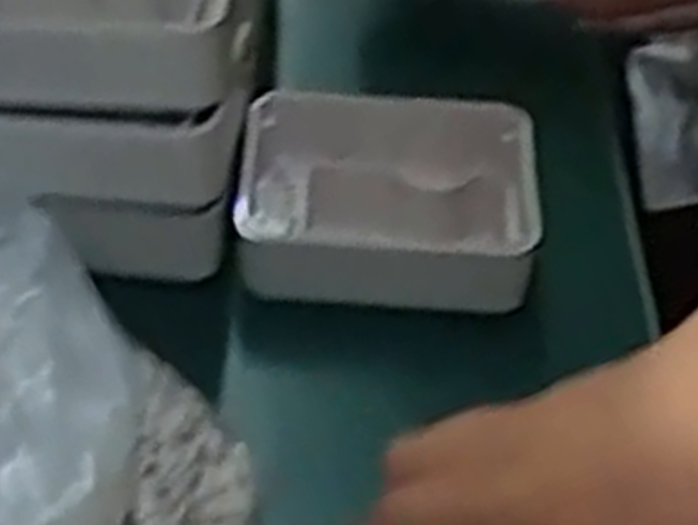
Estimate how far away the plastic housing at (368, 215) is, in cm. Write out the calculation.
Opposite edges: (235, 202), (540, 202)
True size ≈ 13.9 cm
Apparent size = 540 − 235 = 305 px
Focal length ≈ 1430 px
Depth = focal length × true size ÷ apparent size = 1430 × 13.9 ÷ 305 = 65.2 cm
